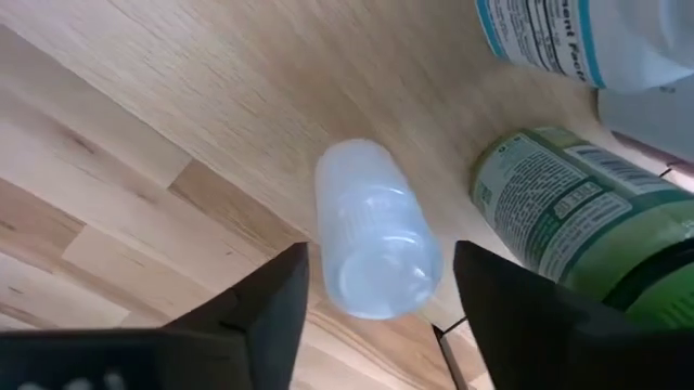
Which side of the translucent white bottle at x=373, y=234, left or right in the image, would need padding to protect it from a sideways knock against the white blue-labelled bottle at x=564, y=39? right
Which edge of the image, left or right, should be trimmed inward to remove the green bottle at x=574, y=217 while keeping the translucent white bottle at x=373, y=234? right
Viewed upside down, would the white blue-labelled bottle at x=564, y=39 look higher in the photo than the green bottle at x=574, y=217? no
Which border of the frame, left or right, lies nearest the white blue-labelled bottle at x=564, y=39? right
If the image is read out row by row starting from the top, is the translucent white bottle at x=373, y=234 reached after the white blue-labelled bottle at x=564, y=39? yes
